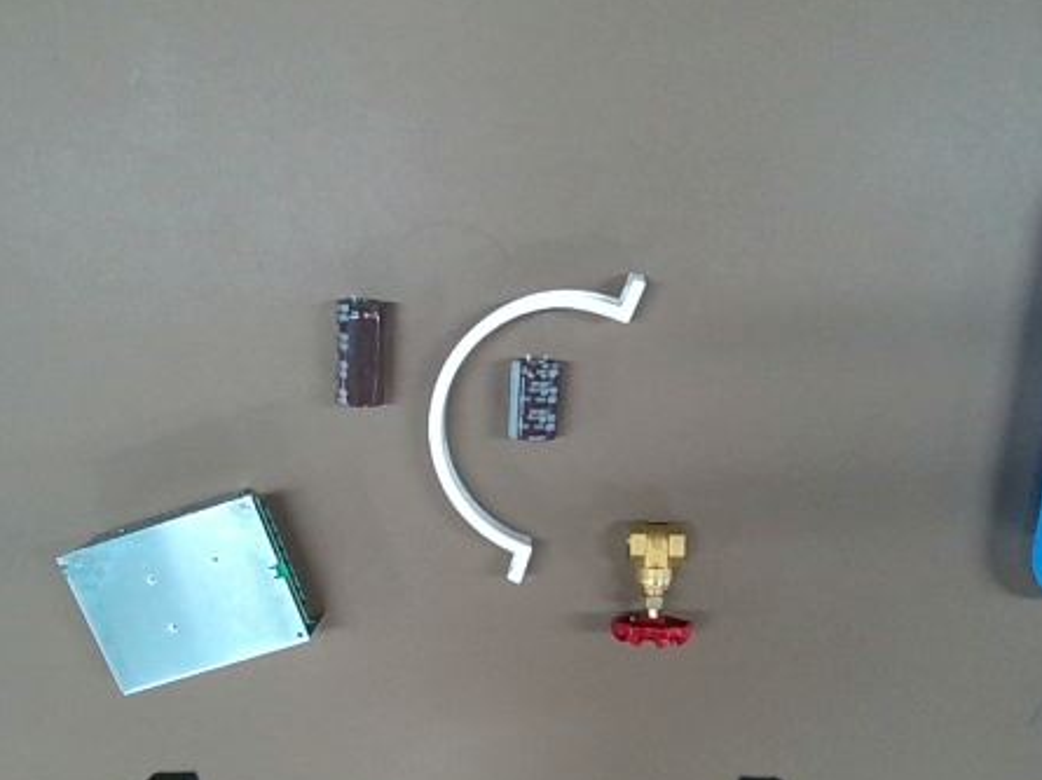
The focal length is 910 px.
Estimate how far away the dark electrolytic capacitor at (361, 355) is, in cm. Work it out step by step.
True size ≈ 6.2 cm
Opposite edges: (361, 298), (361, 406)
Size in pixels = 406 - 298 = 108 px
Distance from the camera = focal length × true size / size in pixels = 910 × 6.2 / 108 = 52.2 cm
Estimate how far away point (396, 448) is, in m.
0.567
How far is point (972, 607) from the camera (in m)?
0.587
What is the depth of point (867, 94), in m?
0.510
